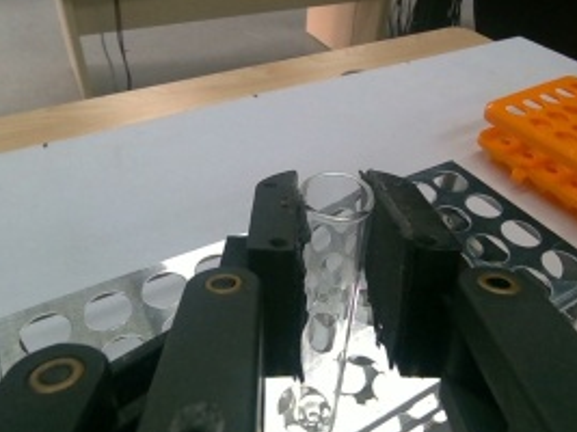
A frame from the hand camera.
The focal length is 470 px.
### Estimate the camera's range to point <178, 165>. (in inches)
15 inches

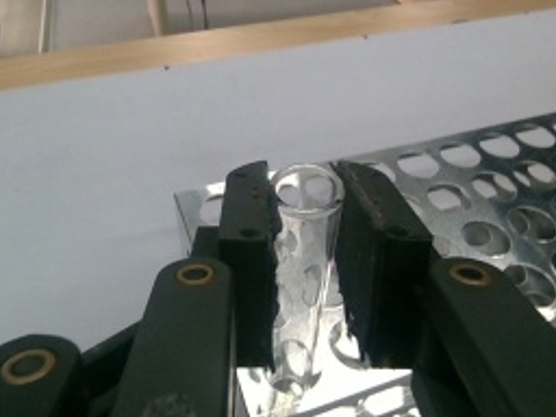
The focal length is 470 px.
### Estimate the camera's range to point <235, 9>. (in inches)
77 inches

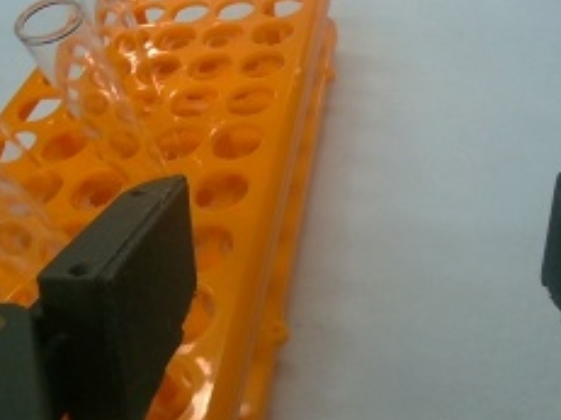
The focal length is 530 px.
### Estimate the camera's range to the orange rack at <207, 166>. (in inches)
7 inches

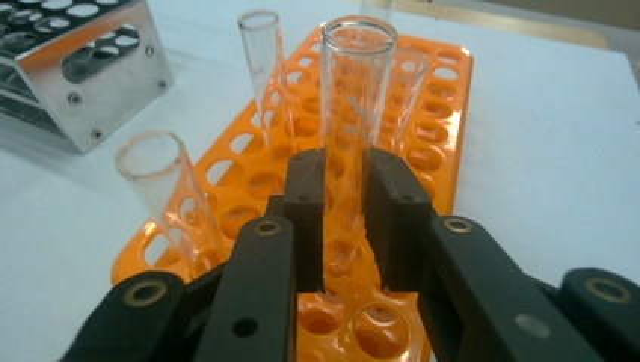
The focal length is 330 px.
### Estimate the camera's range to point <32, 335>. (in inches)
6 inches

